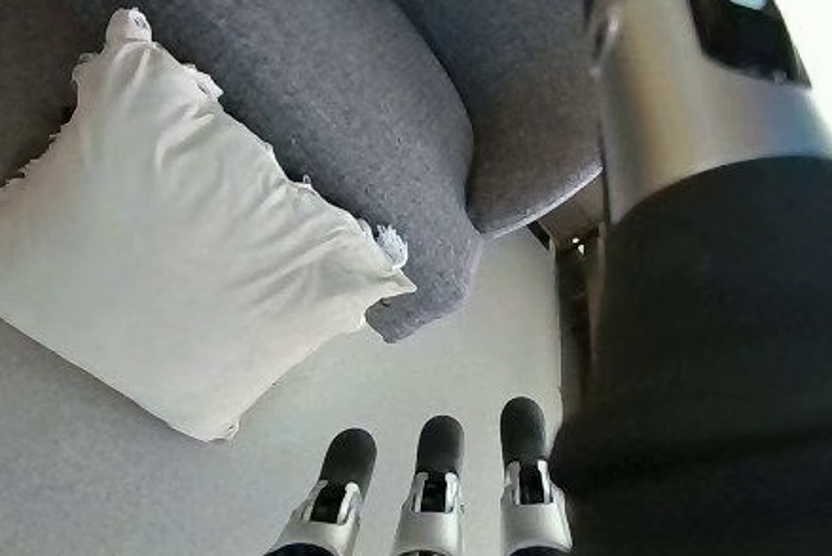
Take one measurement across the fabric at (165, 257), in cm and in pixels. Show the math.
Actual size ~ 33.9 cm
Endpoints: (72, 359), (268, 147)
Size in the image = sqrt((268 - 72)**2 + (359 - 147)**2) = 289 px
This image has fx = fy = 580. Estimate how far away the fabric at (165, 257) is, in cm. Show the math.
Distance = focal length * actual size / size in the image = 580 * 33.9 / 289 = 68.0 cm
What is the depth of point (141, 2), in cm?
65.8
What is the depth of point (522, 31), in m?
1.16
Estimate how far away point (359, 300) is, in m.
0.73
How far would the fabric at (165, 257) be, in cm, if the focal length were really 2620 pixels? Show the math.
Distance = focal length * actual size / size in the image = 2620 * 33.9 / 289 = 307.3 cm
